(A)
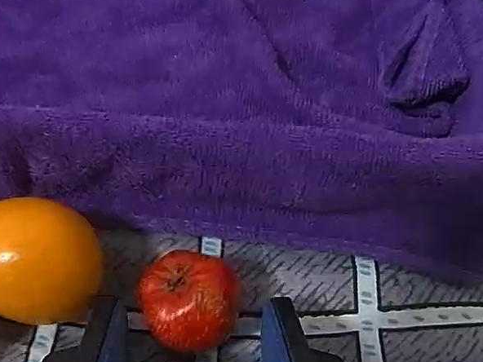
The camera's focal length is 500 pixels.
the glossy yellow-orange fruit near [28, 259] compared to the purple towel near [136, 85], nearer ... the glossy yellow-orange fruit
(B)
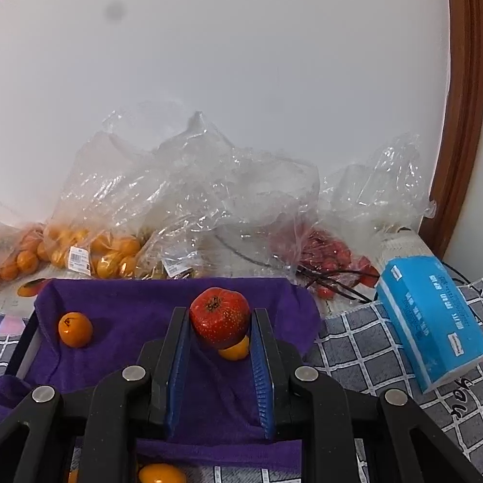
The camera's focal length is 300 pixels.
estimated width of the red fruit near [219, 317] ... 0.025 m
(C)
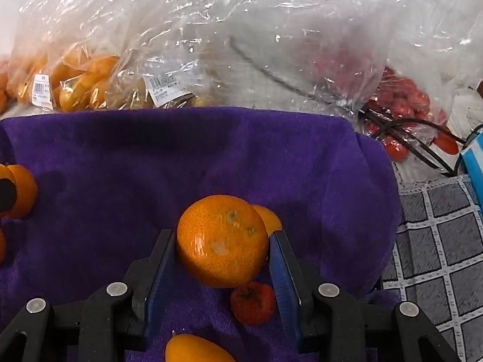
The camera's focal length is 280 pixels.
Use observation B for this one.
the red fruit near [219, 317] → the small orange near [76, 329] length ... 0.266 m
